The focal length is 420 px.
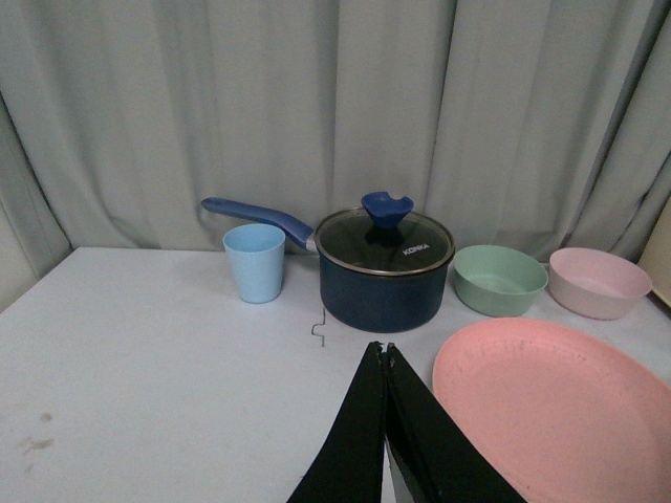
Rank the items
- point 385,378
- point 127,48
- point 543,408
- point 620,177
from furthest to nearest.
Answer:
point 620,177 > point 127,48 > point 543,408 > point 385,378

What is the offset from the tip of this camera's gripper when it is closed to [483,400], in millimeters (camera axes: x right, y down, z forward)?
(136, 119, 306)

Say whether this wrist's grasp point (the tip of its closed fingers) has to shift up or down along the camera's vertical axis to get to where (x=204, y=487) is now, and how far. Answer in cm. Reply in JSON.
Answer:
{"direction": "down", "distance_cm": 16.5}

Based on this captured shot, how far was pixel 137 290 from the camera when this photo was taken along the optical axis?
1.854ft

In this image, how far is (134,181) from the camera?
22.77 inches

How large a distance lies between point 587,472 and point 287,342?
1.018 feet

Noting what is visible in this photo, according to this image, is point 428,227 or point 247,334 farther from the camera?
point 428,227

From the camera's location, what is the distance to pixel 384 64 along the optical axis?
0.475 metres

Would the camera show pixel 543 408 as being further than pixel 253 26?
No

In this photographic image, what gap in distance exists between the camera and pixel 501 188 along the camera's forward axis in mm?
559

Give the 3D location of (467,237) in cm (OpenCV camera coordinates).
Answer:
(19.3, -3.0, 61.3)

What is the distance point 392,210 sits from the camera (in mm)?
480

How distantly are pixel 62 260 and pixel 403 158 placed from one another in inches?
20.89

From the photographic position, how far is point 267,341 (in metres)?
0.487

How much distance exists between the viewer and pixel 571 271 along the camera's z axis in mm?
604

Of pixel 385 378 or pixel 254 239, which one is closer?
pixel 385 378

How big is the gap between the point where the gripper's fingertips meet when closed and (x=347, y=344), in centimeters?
38.9

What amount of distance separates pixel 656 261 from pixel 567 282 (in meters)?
0.160

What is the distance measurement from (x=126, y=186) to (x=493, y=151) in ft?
1.634

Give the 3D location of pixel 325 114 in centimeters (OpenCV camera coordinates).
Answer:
(-1.2, -17.6, 51.5)

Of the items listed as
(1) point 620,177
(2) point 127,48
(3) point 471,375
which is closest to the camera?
(3) point 471,375

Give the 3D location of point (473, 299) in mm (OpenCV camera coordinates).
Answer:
(175, 53, 529)

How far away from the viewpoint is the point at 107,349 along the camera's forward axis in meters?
0.471

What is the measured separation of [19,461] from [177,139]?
1.226 feet

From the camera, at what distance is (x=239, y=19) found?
0.452m

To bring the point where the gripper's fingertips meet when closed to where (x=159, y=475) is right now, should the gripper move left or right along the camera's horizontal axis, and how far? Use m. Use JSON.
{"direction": "left", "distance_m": 0.155}

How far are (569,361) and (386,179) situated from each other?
1.004ft
